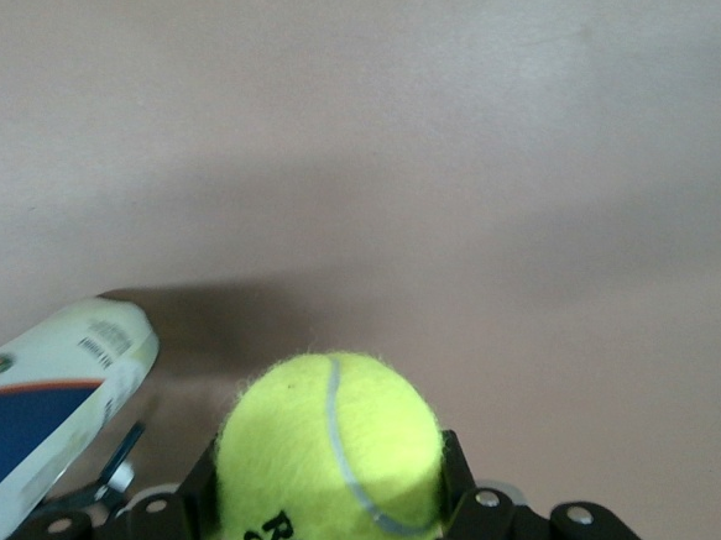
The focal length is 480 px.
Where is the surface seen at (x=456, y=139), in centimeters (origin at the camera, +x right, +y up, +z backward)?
(6.3, 8.6, -31.3)

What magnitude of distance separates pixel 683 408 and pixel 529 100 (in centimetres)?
26.9

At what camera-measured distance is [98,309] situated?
1.058 ft

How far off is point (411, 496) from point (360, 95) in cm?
25.3

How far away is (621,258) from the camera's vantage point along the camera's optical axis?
335 millimetres

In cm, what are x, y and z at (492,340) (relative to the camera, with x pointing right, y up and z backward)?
(9.8, -5.2, -35.4)

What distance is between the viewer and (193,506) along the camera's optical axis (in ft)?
0.382

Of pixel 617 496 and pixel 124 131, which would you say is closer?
pixel 124 131

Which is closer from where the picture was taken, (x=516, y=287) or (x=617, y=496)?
(x=516, y=287)

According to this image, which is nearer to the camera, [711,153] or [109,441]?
[711,153]

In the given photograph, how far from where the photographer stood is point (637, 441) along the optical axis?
14.88 inches

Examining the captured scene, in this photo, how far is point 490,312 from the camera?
347 mm

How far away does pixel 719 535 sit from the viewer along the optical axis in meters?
0.405

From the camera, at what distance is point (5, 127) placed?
1.031 feet

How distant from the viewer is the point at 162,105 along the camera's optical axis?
309mm

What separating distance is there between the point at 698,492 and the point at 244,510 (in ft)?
1.434

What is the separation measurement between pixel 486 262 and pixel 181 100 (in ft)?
0.756

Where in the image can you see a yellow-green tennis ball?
(327, 460)
